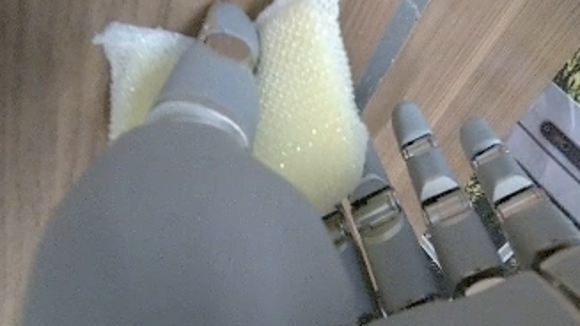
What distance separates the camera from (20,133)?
0.128 metres

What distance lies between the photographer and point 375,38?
0.182m

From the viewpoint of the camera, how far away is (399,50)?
0.198 m

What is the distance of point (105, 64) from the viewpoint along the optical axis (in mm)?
127

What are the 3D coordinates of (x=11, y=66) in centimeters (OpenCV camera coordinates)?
(-6.9, -2.2, 11.5)

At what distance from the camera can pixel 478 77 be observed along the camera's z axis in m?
0.266

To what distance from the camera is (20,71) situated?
117 mm

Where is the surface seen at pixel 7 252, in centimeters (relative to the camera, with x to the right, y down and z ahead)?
(-9.6, 3.0, 15.2)

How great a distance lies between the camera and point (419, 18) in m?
0.191

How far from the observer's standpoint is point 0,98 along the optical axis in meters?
0.119

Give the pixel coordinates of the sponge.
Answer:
(305, 121)
